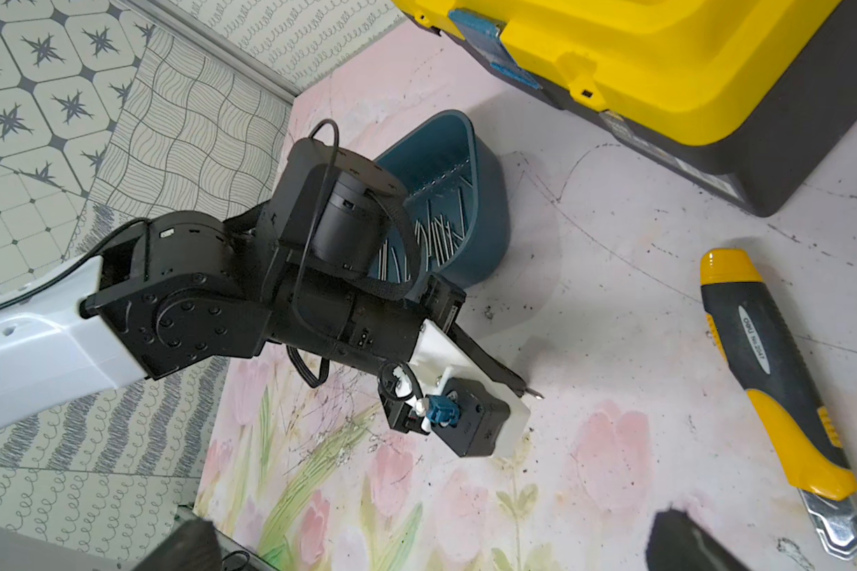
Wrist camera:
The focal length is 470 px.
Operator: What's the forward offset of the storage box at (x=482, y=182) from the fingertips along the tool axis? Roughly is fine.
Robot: 33 cm
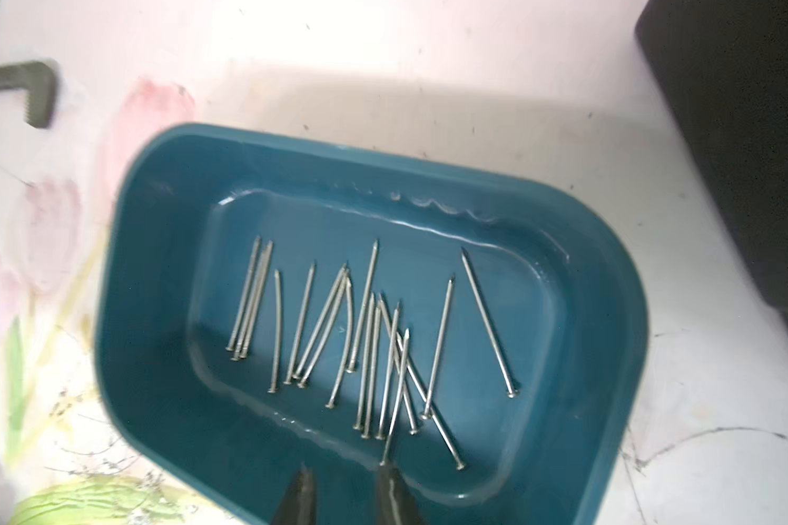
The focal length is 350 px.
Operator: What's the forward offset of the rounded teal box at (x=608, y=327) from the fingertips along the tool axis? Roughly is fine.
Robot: 4 cm
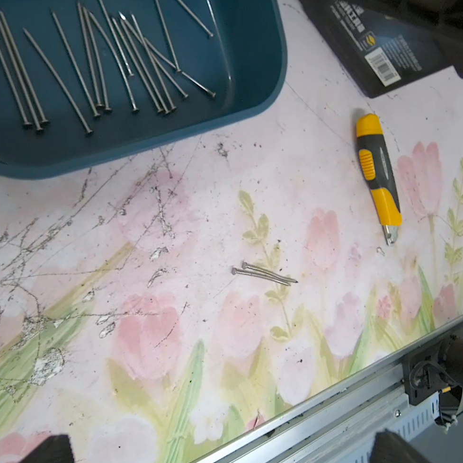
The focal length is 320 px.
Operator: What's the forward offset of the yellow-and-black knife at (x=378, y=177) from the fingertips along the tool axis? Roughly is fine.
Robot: 33 cm
